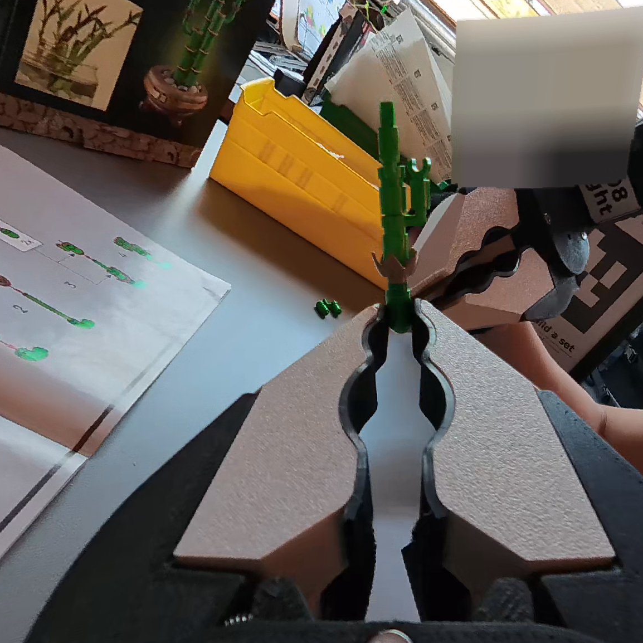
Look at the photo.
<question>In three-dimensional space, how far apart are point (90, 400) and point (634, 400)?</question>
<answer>Just about 163.2 cm.</answer>
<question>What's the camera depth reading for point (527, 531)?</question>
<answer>That's 6.1 cm.</answer>
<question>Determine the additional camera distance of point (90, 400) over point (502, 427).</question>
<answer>15.1 cm farther.</answer>
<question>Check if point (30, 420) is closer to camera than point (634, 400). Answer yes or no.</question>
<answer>yes</answer>
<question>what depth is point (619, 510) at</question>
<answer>The depth is 6.1 cm.</answer>
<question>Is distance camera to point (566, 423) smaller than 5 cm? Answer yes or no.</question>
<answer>no</answer>
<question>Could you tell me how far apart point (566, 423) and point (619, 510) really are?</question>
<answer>It comes to 2.0 cm.</answer>
